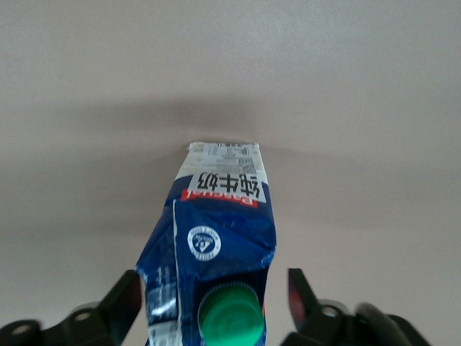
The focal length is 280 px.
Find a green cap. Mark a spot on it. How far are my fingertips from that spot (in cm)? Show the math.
Where the fingertips would meet: at (213, 275), depth: about 16.4 cm
Green cap: at (230, 313), depth: about 12.8 cm
Ahead = object depth - fingertip depth = 12.8 - 16.4 = -3.6 cm
Right of the fingertips: about 1.0 cm
Down from the fingertips: about 0.5 cm
Straight-line distance = sqrt(ahead^2 + right^2 + down^2) = sqrt((-3.6)^2 + 1.0^2 + 0.5^2) = 3.8 cm
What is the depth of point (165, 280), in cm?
12.8
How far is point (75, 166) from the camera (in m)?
0.32
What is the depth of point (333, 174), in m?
0.32
